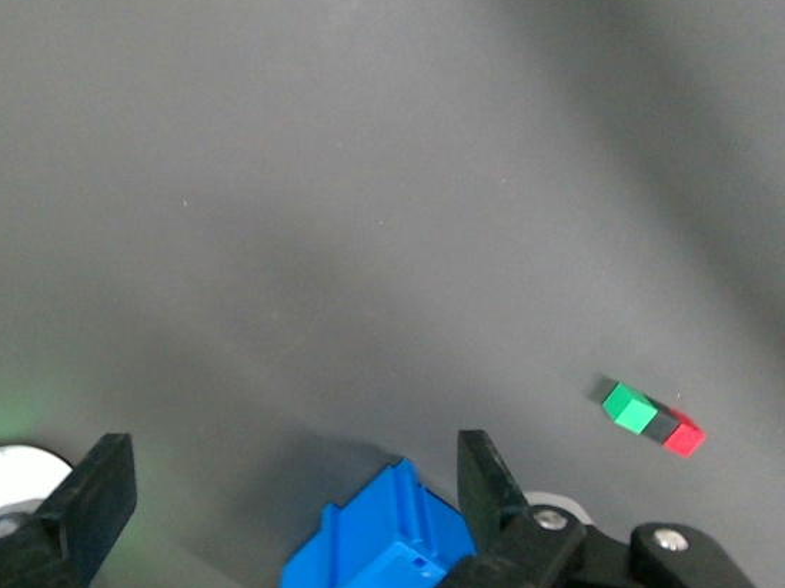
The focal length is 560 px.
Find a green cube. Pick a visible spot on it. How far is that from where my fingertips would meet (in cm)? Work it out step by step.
Where the fingertips would meet: at (298, 467), depth ≈ 16.4 cm
Green cube: at (631, 410), depth ≈ 62.3 cm
Ahead = object depth − fingertip depth = 62.3 − 16.4 = 45.9 cm
Right of the fingertips ≈ 34.9 cm
Down from the fingertips ≈ 11.0 cm
Straight-line distance = √(ahead² + right² + down²) = √(45.9² + 34.9² + 11.0²) = 58.7 cm
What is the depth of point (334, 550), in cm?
64.0
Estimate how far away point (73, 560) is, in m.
0.116
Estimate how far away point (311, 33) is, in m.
0.538
